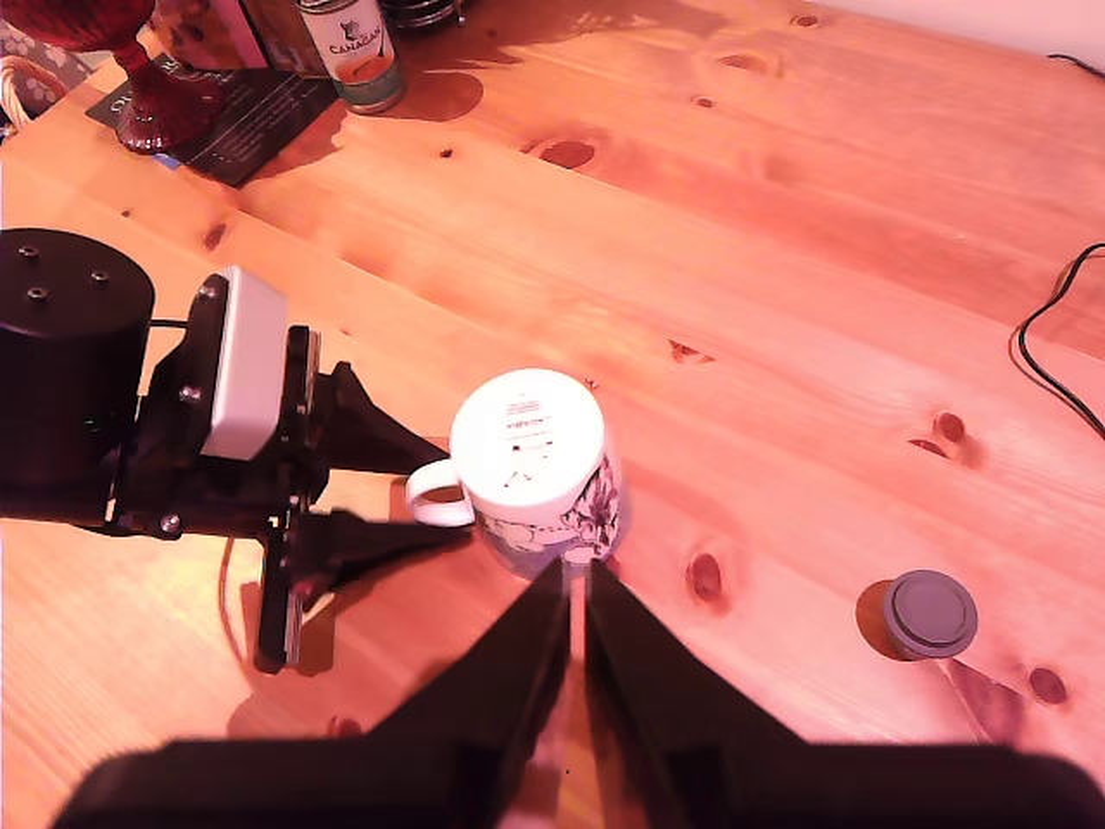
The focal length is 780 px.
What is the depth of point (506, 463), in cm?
34.9
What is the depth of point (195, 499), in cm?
30.9
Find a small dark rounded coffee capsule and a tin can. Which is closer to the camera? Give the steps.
Small dark rounded coffee capsule: pixel (929, 612), depth ~ 32.6 cm
Tin can: pixel (354, 44), depth ~ 57.3 cm
Compare the depths: 32.6 < 57.3
Closer to the camera: small dark rounded coffee capsule
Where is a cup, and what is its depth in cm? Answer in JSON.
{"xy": [536, 467], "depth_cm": 34.5}
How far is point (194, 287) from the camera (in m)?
0.546
